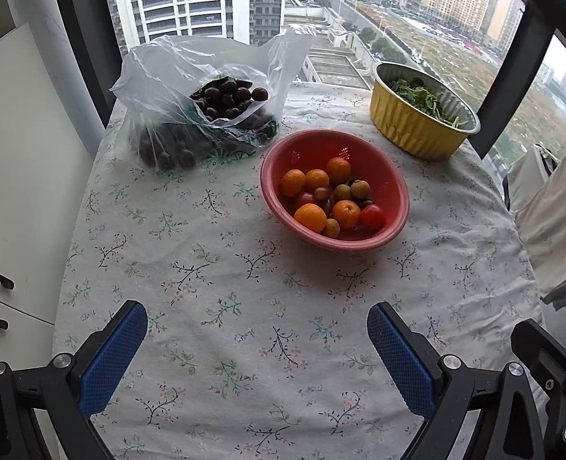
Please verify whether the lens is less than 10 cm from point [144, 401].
No.
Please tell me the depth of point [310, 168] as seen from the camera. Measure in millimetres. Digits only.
394
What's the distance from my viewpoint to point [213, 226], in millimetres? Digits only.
342
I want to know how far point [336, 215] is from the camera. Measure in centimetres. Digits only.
34.5
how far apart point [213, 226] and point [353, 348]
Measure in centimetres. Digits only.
23.4
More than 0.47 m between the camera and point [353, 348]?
No.
